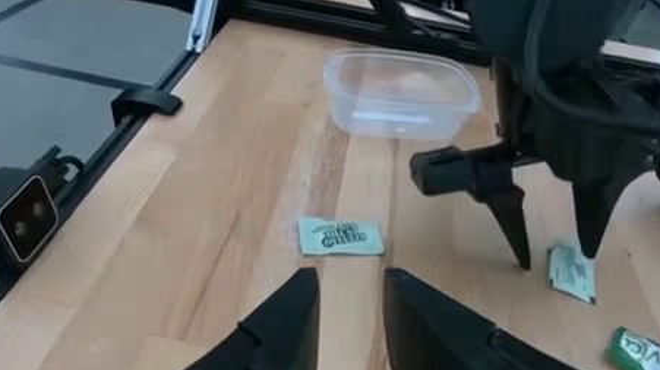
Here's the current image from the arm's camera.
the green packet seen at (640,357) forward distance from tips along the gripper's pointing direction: 0.148 m
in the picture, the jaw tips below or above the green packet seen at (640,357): above
